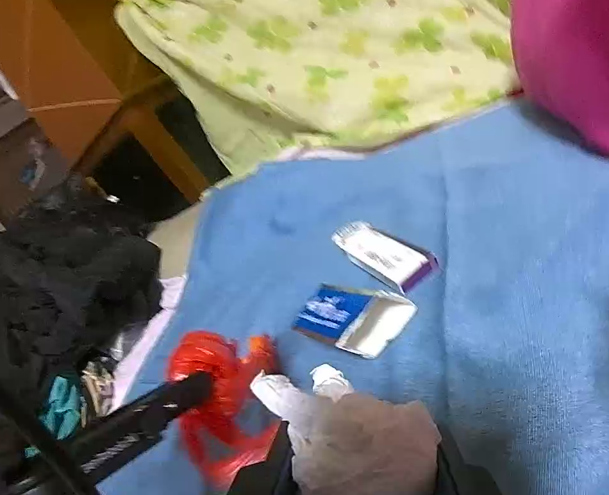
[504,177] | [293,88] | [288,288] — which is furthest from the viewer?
[293,88]

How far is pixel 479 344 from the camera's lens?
0.25 metres

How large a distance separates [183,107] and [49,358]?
0.83 m

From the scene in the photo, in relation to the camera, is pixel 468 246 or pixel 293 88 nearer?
pixel 468 246

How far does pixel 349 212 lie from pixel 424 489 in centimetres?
48.7

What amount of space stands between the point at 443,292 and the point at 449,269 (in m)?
0.02

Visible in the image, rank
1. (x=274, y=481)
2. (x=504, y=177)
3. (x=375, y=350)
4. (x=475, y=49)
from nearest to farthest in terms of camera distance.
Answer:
(x=274, y=481) → (x=375, y=350) → (x=504, y=177) → (x=475, y=49)

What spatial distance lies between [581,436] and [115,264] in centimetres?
83.6

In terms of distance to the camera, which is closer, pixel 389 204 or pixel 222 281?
pixel 389 204

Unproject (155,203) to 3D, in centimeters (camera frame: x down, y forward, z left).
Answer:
(-15.3, 118.1, 47.1)

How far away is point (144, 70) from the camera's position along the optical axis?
1062 mm

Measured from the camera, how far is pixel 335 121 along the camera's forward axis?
2.850ft

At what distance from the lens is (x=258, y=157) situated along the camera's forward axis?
3.820 feet

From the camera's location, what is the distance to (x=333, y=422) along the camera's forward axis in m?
0.10

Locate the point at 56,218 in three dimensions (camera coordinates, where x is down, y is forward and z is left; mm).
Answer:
(-123, 998, 736)

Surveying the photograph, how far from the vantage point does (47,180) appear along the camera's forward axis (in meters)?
3.81

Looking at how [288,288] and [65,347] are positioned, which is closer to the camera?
[288,288]

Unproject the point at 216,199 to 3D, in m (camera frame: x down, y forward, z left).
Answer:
(-0.106, 0.825, 0.187)

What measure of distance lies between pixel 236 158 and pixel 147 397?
3.533 ft

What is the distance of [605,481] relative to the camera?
12.7cm

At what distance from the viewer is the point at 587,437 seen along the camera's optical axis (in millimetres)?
153

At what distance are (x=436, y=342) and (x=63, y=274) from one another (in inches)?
28.01

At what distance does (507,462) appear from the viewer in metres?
0.17
